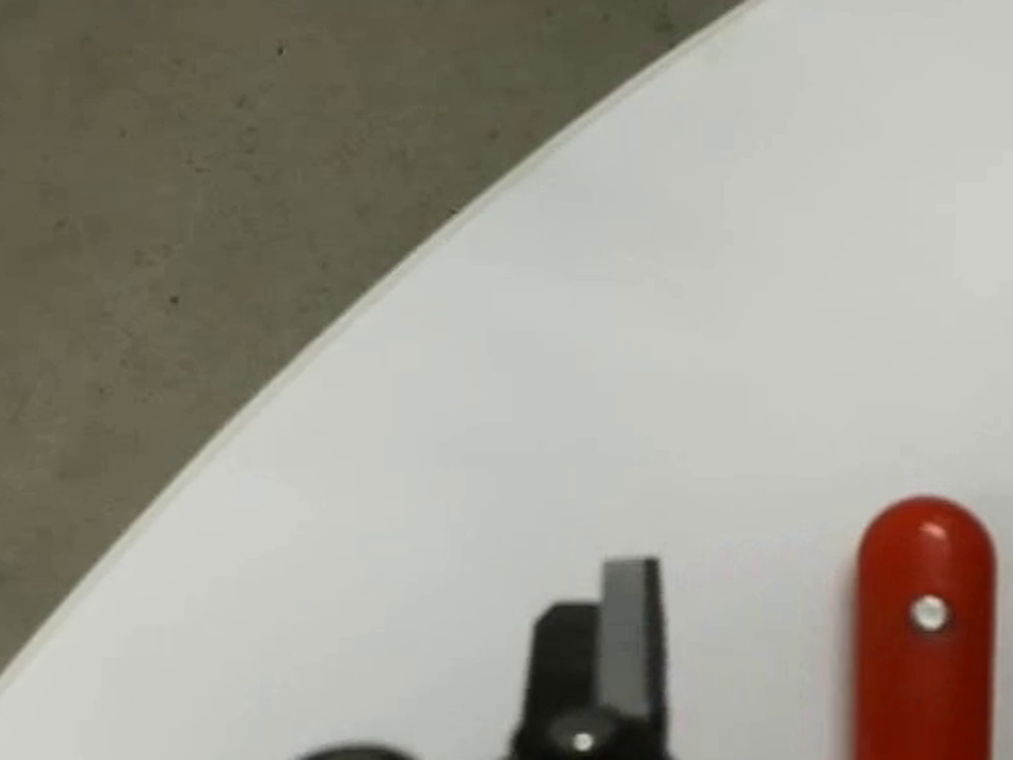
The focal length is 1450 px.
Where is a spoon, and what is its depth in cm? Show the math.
Location: (924, 739)
Edges: (851, 726), (992, 729)
Apparent size = sqrt((992 - 851)^2 + (729 - 726)^2) = 141 px
Actual size: about 1.8 cm
Distance = focal length * actual size / apparent size = 1450 * 1.8 / 141 = 18.5 cm
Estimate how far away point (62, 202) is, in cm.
105.0
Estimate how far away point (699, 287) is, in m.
0.21
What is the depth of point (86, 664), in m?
0.21
